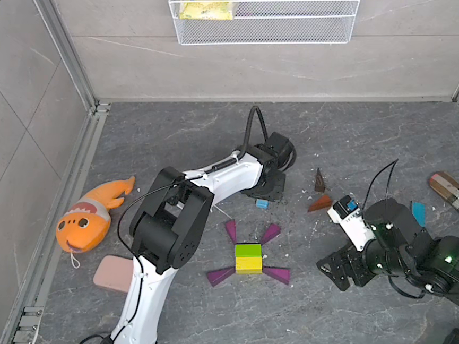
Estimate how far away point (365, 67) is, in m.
1.17
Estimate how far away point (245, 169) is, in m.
0.70
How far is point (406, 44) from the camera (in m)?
1.11
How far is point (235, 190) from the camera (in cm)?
67.8
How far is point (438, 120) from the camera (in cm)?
119.1
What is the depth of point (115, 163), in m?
1.08
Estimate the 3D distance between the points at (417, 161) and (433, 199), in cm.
12.3
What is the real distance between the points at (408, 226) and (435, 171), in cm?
54.3
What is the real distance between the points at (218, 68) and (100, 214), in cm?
53.7
